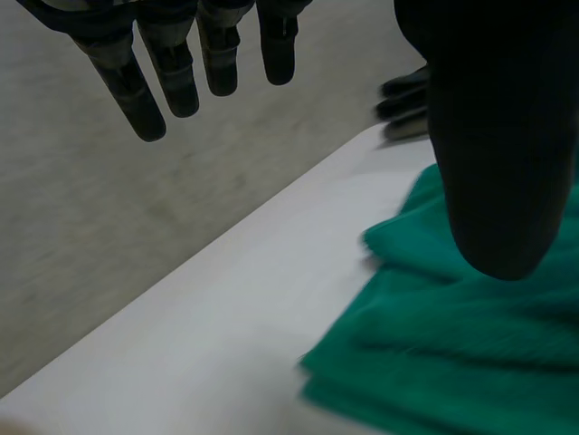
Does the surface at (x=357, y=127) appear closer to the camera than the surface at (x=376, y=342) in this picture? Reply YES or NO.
NO
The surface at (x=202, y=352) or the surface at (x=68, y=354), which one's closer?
Looking at the surface at (x=68, y=354) and the surface at (x=202, y=352), what sits nearer the lens is the surface at (x=202, y=352).
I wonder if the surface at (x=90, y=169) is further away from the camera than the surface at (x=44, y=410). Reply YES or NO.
YES
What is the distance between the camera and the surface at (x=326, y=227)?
The camera sees the surface at (x=326, y=227) at a depth of 19.7 inches.
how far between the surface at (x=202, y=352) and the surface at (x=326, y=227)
Between the surface at (x=202, y=352) and the surface at (x=326, y=227), the distance is 9.1 inches.
